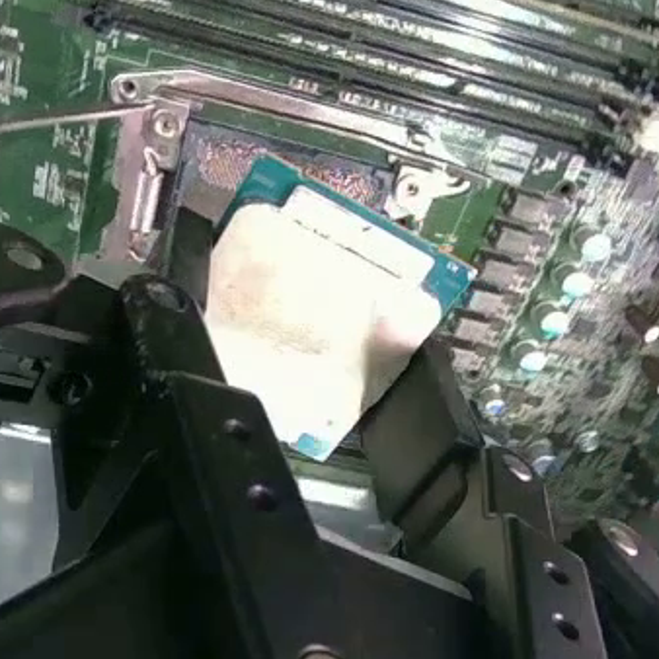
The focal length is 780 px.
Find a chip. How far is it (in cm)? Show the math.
Location: (314, 322)
Opposite edges: (211, 255), (401, 371)
Size in pixels = sqrt((401 - 211)**2 + (371 - 255)**2) = 223 px
Physical size ~ 4.4 cm
Distance = focal length * physical size / size in pixels = 780 * 4.4 / 223 = 15.4 cm
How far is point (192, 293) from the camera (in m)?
0.125
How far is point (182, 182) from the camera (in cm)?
21.7
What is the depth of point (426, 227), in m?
0.228
